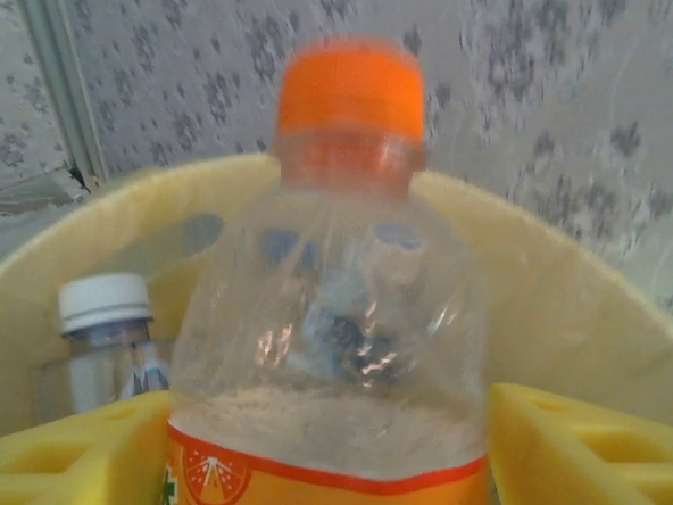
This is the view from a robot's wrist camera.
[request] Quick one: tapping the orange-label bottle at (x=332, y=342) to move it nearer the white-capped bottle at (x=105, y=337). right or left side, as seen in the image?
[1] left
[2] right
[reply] 2
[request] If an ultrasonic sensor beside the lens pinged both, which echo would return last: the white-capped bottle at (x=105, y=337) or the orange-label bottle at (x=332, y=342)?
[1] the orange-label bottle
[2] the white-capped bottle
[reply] 2
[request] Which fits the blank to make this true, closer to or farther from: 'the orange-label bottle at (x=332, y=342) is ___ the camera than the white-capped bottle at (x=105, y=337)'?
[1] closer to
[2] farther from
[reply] 1
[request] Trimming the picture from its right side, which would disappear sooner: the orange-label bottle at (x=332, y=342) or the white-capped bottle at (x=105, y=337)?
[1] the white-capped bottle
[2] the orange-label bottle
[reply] 2
